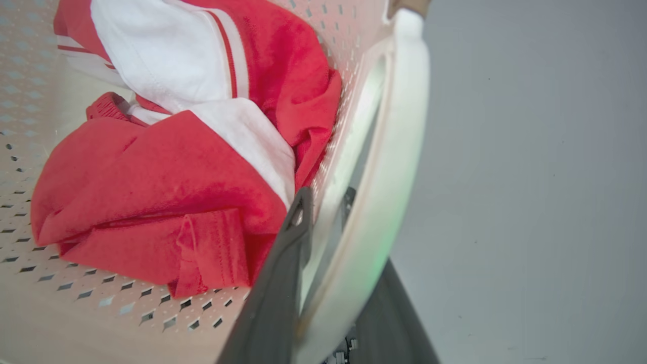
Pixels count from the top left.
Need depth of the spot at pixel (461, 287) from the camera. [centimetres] 32.0
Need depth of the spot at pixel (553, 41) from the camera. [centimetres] 39.0
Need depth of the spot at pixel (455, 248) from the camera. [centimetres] 31.5
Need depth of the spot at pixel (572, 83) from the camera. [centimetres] 38.7
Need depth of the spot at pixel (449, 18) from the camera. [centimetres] 38.6
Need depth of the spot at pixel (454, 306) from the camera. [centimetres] 32.0
